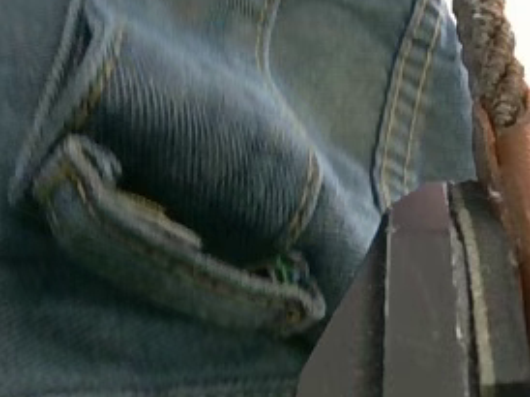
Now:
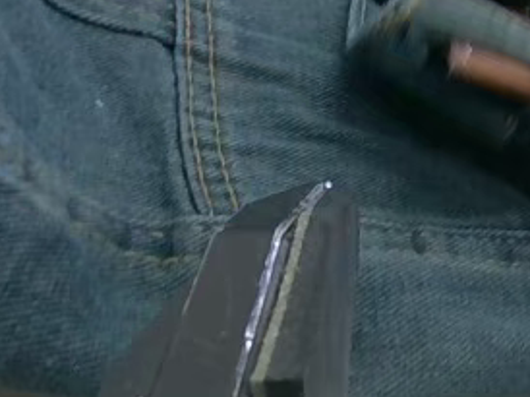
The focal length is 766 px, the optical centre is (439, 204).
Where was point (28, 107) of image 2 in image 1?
out of view
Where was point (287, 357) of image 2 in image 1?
on the gripper
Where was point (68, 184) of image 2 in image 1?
out of view
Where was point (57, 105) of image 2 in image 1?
out of view
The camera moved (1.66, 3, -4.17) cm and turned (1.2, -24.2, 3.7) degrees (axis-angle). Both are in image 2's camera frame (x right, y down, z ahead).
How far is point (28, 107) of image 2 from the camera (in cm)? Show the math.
Same point in image 1: out of view, so can't triangulate
Depth by eye ≈ 14.6 cm
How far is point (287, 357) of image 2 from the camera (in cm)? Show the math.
Same point in image 1: it moves with the camera, so can't triangulate
Depth by eye ≈ 6.2 cm
